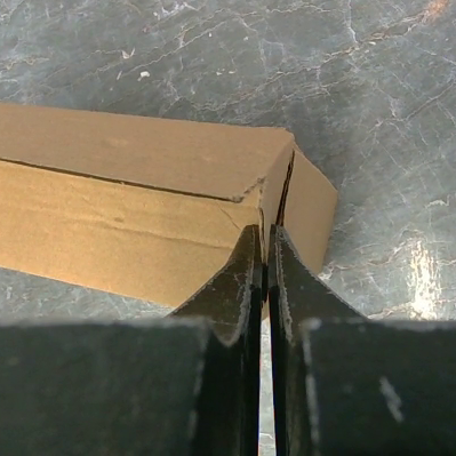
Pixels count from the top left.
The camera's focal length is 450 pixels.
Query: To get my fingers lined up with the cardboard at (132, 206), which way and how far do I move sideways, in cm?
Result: 4.8 cm to the left
